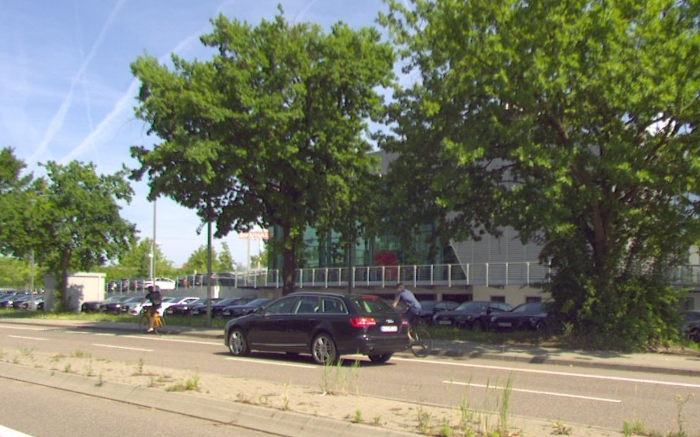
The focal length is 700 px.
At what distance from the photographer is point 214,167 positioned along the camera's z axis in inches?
966

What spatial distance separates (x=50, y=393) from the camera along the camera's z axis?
948 cm

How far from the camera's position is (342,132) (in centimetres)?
2311

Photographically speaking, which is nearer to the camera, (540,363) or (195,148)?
(540,363)

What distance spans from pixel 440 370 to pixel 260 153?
618 inches

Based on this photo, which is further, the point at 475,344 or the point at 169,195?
the point at 169,195

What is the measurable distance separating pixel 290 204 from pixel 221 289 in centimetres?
3902

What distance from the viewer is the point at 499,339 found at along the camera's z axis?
2035 cm

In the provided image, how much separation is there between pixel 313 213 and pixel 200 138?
20.6ft

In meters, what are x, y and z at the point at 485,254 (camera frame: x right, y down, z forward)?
(8.49, 2.17, 42.96)

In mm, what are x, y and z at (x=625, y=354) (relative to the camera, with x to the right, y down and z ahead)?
(6756, 3224, 16574)

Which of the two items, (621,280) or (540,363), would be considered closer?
(540,363)

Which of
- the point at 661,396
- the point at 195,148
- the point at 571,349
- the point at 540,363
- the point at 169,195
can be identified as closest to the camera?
the point at 661,396

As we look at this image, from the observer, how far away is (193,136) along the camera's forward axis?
85.6 feet

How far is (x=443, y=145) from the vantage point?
19112 millimetres

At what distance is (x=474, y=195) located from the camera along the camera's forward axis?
19795mm

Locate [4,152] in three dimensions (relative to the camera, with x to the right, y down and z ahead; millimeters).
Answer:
(-27129, -4962, 57359)

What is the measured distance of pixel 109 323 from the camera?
35367 mm

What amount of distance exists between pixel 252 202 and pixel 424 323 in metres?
15.8

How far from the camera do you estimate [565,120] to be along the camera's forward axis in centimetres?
1837

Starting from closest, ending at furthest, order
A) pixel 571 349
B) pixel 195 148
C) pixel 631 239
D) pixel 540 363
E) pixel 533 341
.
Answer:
pixel 540 363 < pixel 571 349 < pixel 533 341 < pixel 631 239 < pixel 195 148

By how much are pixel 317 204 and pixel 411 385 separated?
17540 millimetres

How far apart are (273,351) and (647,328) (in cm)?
1021
